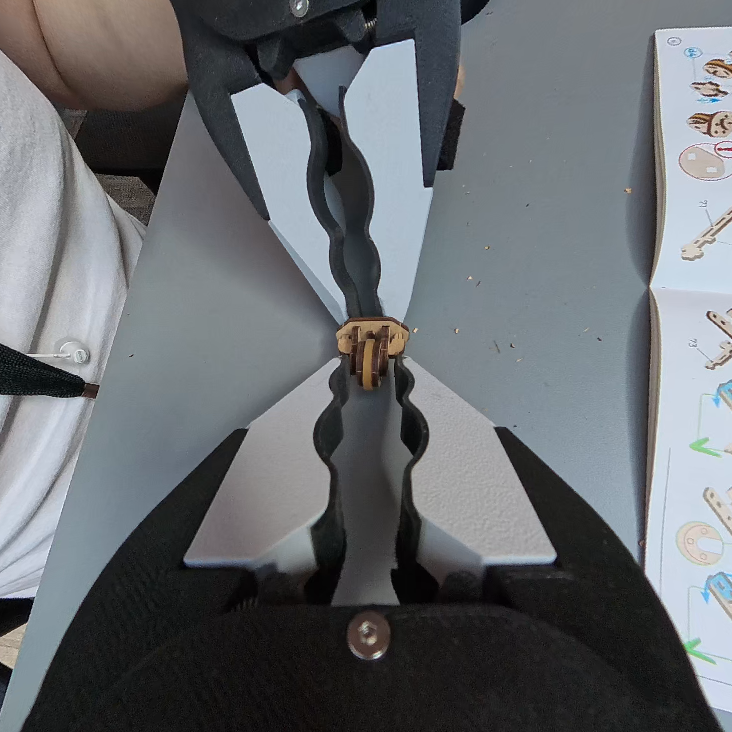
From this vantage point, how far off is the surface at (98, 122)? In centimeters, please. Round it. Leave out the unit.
42
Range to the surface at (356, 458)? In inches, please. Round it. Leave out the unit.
6
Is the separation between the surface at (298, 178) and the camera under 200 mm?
Yes.
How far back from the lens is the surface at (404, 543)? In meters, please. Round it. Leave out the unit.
0.14
